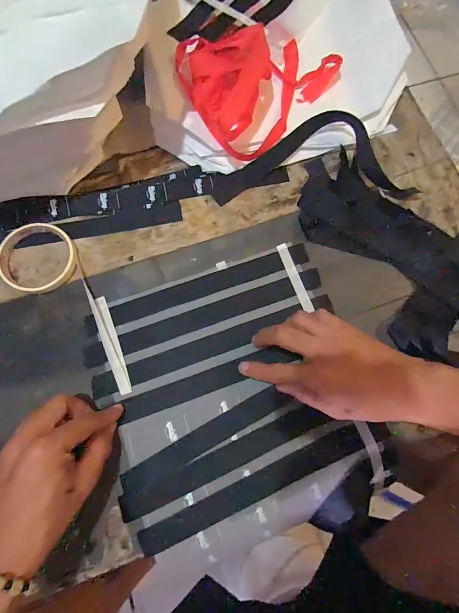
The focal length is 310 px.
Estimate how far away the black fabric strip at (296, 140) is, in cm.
40.4
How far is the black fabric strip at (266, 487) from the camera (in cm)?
31.8
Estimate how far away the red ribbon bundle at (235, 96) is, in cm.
39.7
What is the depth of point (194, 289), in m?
0.376
